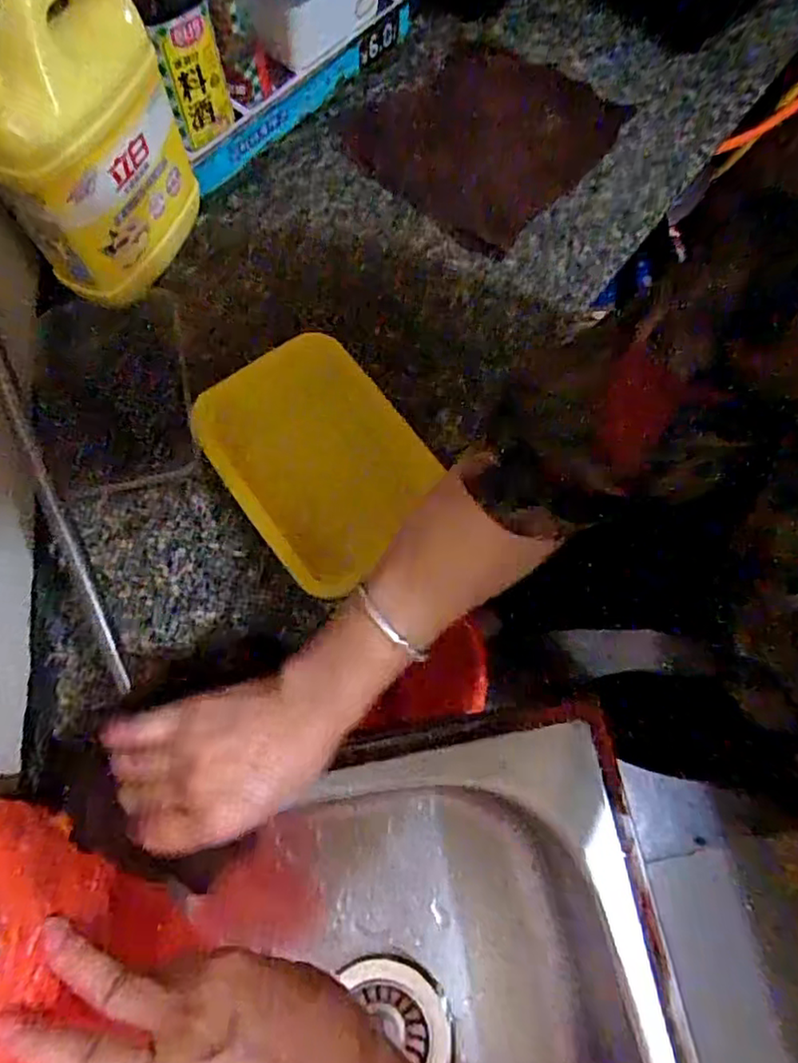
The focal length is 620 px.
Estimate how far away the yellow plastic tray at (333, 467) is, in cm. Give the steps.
Opposite edges: (211, 387), (368, 577)
Real size ≈ 19.2 cm
Size in pixels = √((368 - 211)² + (577 - 387)²) = 246 px
Distance = focal length · real size / size in pixels = 620 · 19.2 / 246 = 48.4 cm
